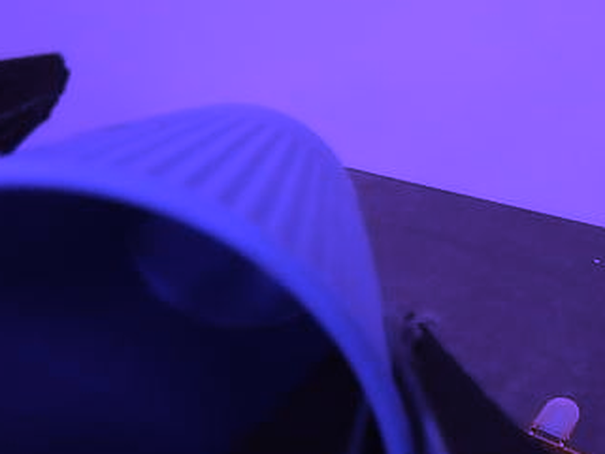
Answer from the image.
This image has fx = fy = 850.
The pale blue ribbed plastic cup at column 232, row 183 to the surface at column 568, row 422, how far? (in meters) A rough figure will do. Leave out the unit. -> 0.37
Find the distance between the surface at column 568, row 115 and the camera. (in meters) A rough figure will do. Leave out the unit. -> 0.78
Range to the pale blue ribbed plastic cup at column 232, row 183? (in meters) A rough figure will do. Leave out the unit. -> 0.11
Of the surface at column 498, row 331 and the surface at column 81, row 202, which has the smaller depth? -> surface at column 81, row 202
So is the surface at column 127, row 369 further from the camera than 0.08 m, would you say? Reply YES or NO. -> YES
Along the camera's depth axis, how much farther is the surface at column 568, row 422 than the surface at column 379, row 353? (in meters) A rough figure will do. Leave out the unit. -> 0.34
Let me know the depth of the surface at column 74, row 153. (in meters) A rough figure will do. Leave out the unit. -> 0.11
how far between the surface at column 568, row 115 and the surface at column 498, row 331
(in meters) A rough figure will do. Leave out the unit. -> 0.22
